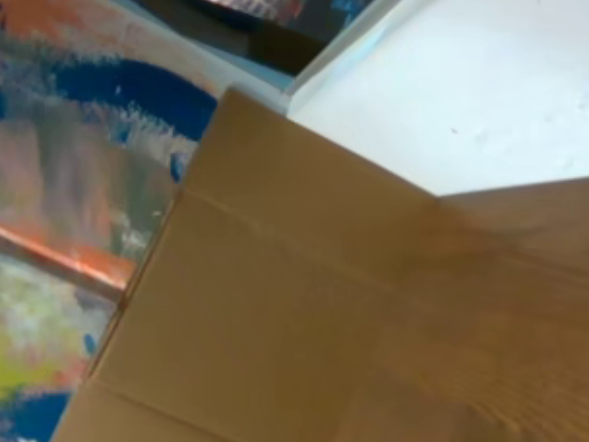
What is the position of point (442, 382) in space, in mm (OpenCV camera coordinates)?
(228, 249, 969)

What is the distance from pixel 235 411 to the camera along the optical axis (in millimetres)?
1196

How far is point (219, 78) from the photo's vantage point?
1.206 metres

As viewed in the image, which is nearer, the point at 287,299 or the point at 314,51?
the point at 314,51

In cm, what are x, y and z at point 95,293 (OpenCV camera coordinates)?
(-36.5, 13.4, 115.2)

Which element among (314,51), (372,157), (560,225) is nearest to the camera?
(560,225)

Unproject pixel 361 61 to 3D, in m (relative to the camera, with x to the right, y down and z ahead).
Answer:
(0.087, -0.209, 0.824)

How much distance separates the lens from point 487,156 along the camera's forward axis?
0.956m

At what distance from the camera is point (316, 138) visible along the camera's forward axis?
1.236 m

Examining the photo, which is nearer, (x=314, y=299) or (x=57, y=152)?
(x=57, y=152)

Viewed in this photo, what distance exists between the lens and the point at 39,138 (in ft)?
3.715

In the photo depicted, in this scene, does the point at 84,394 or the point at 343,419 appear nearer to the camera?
the point at 84,394

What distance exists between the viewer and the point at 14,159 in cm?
112.2

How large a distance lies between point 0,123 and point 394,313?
815mm

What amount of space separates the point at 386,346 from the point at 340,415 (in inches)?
6.88

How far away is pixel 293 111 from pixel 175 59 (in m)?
0.247

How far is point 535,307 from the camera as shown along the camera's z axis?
841 mm

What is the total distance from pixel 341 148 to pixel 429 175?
180 mm

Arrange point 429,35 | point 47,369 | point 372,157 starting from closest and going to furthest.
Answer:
point 429,35
point 47,369
point 372,157

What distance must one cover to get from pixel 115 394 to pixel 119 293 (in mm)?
184

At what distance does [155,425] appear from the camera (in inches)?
45.76

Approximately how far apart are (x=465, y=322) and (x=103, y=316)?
0.642 meters

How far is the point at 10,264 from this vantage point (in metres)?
1.120
